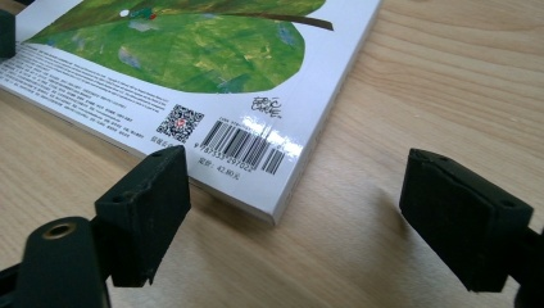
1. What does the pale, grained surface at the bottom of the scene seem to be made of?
Wood or wood-effect laminate
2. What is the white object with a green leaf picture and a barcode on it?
It is a book, lying with its back cover facing up.
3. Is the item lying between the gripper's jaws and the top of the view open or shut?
It is shut.
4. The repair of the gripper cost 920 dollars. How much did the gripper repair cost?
The gripper repair cost 920 dollars.
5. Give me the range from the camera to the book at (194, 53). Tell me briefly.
In camera coordinates, the book at (194, 53) has a depth of 11.9 centimetres.
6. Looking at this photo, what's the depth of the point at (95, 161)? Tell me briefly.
From the lens, the point at (95, 161) is about 12.1 centimetres away.
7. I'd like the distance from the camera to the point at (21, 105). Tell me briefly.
Seen from the camera, the point at (21, 105) lies at a depth of 13.7 centimetres.
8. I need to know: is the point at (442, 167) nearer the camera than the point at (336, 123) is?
yes
